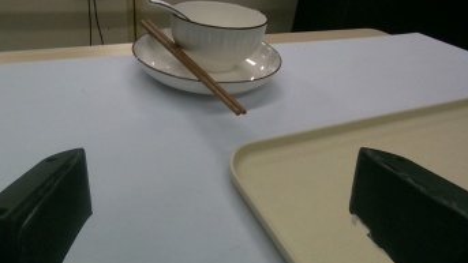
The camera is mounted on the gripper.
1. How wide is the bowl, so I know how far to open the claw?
9.9 cm.
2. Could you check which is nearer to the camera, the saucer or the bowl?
The bowl.
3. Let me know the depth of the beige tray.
24.1 cm.
